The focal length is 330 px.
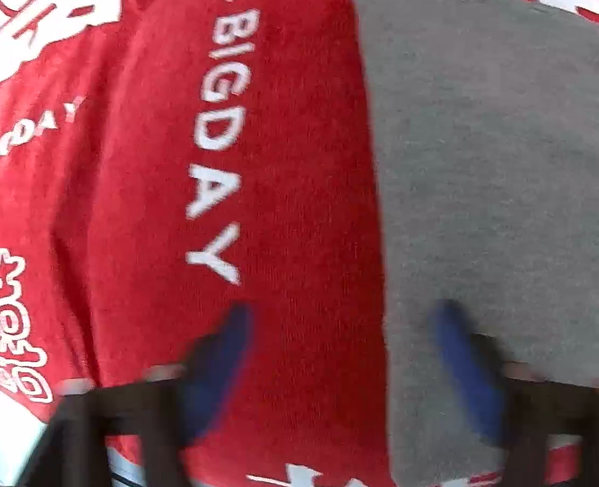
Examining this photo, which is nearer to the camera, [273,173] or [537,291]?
[537,291]

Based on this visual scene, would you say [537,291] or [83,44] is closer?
[537,291]

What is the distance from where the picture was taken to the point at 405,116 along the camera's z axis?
13.9 centimetres

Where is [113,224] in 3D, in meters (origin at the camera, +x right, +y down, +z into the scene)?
(-0.149, -0.011, 0.235)

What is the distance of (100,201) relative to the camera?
0.798 ft

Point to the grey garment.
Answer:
(530, 185)

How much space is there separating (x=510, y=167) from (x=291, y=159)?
120mm

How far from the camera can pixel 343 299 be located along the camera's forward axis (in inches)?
7.13

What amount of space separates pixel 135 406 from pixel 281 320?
0.391 feet

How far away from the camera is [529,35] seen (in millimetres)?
125

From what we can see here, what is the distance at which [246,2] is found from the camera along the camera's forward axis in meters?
0.21

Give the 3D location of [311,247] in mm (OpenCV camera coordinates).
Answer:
(7, 2, 186)

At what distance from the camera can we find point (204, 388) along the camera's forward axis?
3.52 inches

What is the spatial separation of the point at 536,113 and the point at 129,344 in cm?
30.4

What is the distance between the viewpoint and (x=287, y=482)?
20.3cm

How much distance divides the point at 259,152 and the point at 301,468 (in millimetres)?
215

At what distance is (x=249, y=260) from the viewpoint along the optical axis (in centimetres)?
19.5

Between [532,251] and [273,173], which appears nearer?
[532,251]
